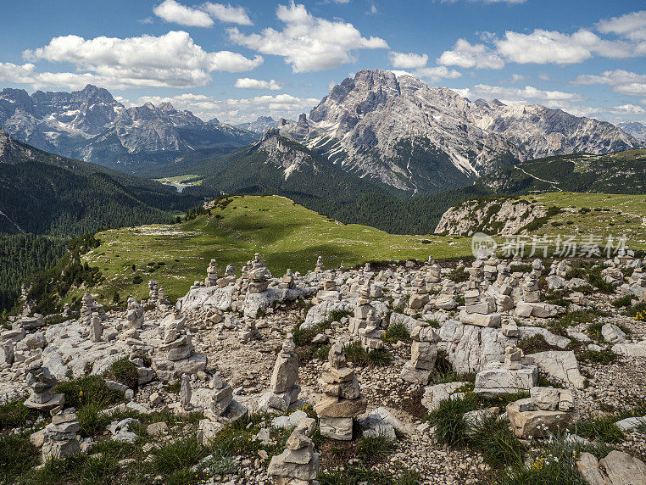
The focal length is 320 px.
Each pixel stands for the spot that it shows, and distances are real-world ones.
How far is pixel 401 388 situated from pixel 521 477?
22.1ft

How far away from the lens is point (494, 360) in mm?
15357

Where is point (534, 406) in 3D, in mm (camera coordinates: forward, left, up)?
(10420, -6872, -5368)

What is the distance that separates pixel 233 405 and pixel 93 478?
4735 millimetres

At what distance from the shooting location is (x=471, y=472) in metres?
9.38

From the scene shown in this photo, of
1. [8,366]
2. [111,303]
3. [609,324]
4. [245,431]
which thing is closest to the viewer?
[245,431]

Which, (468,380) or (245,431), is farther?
(468,380)

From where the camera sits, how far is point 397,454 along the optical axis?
33.5 feet

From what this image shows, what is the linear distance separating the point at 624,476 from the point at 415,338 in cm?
881

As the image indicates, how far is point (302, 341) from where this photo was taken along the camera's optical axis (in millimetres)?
20808

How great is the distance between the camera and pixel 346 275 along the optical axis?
42072 millimetres

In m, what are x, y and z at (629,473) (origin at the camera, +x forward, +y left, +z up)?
(7.44, -7.11, -5.38)

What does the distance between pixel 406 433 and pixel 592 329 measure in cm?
1387

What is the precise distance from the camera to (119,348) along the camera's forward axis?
20656 mm

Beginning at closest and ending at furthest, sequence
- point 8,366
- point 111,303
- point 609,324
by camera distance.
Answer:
point 609,324 < point 8,366 < point 111,303

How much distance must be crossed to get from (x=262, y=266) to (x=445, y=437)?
71.0 feet

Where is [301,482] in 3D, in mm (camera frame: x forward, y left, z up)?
(7936, 543, -6009)

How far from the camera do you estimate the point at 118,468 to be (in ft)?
33.0

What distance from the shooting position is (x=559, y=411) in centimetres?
1003

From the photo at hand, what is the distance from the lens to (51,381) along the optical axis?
13.4 metres

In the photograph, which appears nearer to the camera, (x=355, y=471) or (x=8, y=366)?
(x=355, y=471)

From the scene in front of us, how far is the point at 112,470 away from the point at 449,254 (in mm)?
69356
